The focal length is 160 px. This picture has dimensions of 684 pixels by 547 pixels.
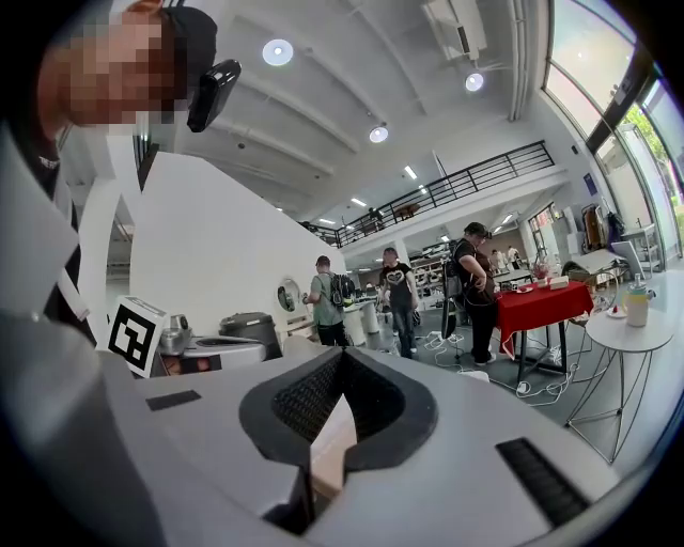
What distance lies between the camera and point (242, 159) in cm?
429.7

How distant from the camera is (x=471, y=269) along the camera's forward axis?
1.162 meters

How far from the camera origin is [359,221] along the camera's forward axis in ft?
19.717

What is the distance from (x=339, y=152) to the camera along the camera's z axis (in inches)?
200.86

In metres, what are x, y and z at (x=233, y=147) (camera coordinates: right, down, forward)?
(-3.491, -3.729, 3.783)

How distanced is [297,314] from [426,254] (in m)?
3.740

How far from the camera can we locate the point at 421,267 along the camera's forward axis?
4.502 metres

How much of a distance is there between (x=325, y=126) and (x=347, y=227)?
3630 millimetres

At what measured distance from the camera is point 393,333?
312.5 cm

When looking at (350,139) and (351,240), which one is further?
(351,240)

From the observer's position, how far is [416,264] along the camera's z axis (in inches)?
183.51

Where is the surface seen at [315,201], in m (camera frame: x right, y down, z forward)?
(-1.301, -2.955, 6.969)

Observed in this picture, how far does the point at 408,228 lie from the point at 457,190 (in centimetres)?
179.2

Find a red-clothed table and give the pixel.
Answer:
(547, 303)

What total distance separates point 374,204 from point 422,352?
6.446 meters

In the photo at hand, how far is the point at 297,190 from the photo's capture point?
6.394 metres

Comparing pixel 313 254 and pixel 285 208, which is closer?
pixel 313 254

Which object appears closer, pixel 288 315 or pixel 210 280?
pixel 210 280
